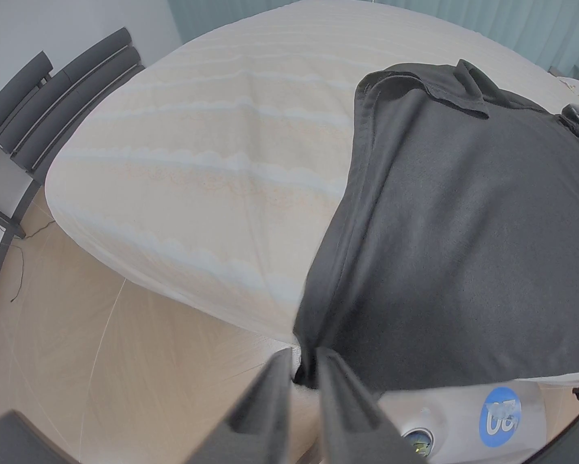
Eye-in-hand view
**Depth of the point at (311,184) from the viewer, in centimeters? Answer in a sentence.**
Seen from the camera, the point at (311,184) lies at a depth of 14.1 cm.

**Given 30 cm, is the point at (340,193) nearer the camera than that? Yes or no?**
yes

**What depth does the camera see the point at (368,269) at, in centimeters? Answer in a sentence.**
The z-distance from the camera to the point at (368,269) is 11.4 cm.

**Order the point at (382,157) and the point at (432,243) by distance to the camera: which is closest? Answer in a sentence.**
Between the point at (432,243) and the point at (382,157), the nearer to the camera turns out to be the point at (432,243).

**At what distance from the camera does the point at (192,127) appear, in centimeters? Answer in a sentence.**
From the viewpoint of this photo, the point at (192,127) is 18.6 cm away.

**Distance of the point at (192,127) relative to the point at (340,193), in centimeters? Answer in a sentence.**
The Euclidean distance from the point at (340,193) to the point at (192,127) measures 15.9 cm.

